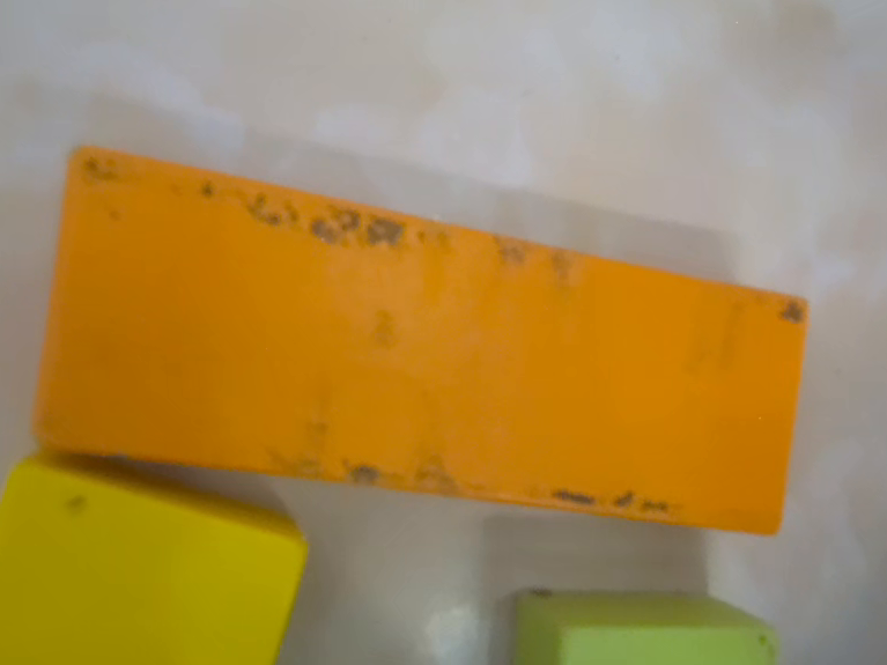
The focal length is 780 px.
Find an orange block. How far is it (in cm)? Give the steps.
Pixel: (283, 333)
Edges: (52, 296), (796, 395)
Size in pixels = √((796 - 52)² + (395 - 296)²) = 751 px
Real size ≈ 8.5 cm
Depth = focal length · real size / size in pixels = 780 · 8.5 / 751 = 8.8 cm
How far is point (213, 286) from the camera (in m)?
0.079
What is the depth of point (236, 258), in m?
0.079
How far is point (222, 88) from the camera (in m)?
0.092
